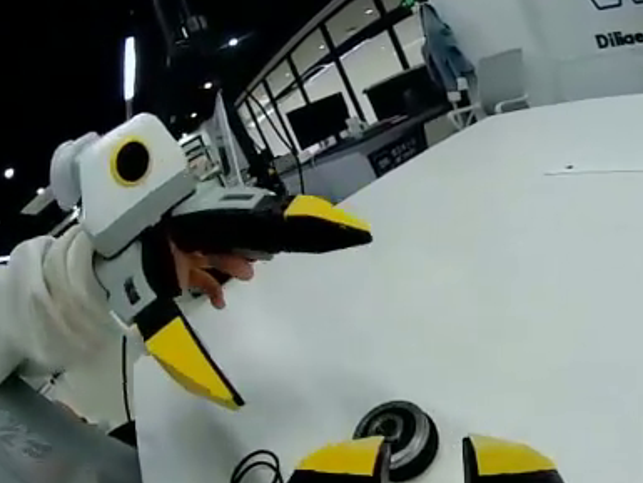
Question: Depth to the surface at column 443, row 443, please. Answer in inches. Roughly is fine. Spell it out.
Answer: Six inches

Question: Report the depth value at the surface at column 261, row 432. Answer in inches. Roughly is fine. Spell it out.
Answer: Nine inches

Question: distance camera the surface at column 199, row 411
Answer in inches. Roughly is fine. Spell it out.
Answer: Twelve inches

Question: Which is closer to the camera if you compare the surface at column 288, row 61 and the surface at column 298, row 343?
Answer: The surface at column 298, row 343

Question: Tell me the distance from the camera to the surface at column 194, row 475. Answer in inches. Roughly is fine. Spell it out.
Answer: Nine inches

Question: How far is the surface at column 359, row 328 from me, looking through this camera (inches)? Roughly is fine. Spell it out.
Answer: Eleven inches

